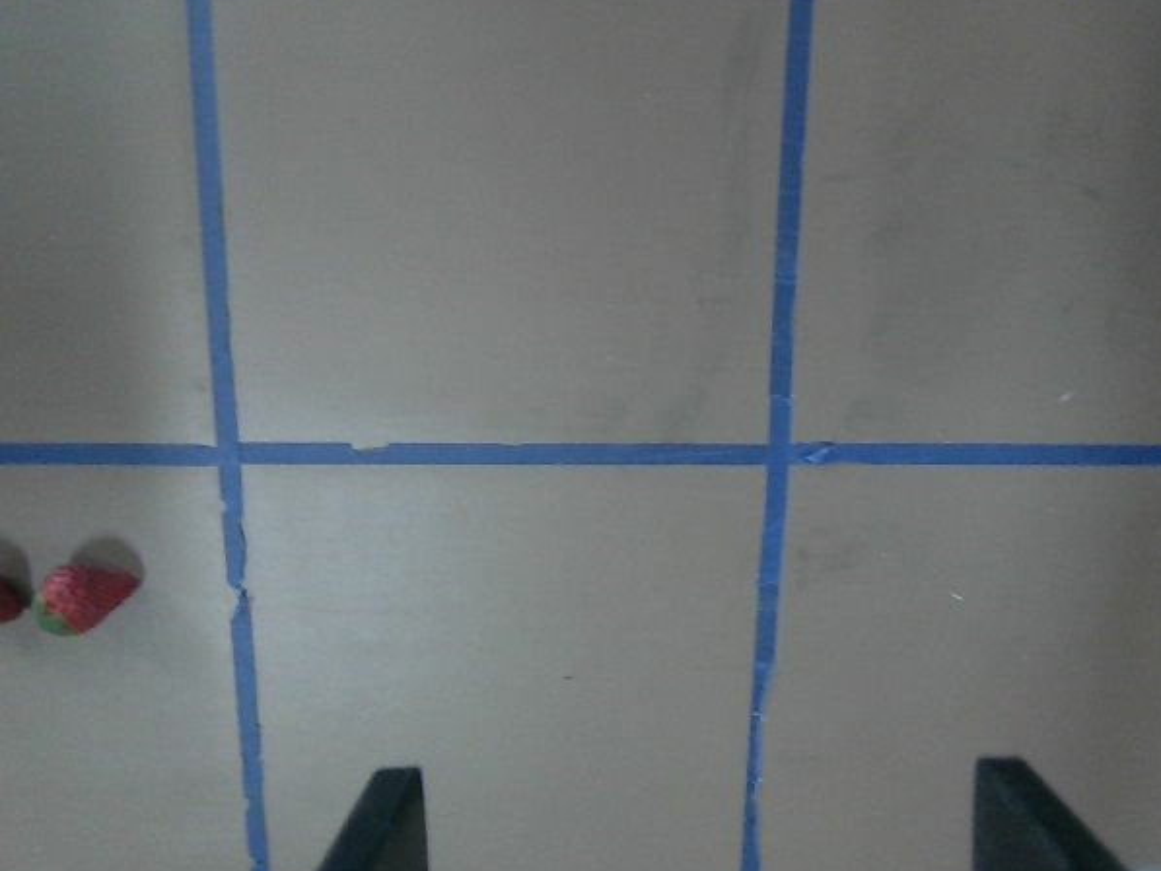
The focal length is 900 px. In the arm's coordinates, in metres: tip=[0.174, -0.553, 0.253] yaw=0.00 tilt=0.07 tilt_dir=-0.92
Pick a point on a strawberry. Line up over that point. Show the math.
Strawberry: at (80, 593)
Spot straight below the gripper: (633, 499)
Gap right in the picture ≈ -0.238 m
Gap up in the picture ≈ -0.030 m
Picture right, in the arm's axes = (cos(yaw), sin(yaw)) = (cos(0.00), sin(0.00)) = (1.000, 0.000)
Picture up, in the arm's axes = (-sin(yaw), cos(yaw)) = (0.000, 1.000)
Move = gap right · picture right + gap up · picture up = -0.238 · (1.000, 0.000) + (-0.030) · (0.000, 1.000) = (-0.238, -0.030) m
Goal = tip + move = (0.174, -0.553) + (-0.238, -0.030) = (-0.064, -0.583) m
Distance to move = √((-0.238)² + (-0.030)²) = 0.240 m
Lined up to begin with (within 0.02 m)? 0.240 ≥ 0.02, so no
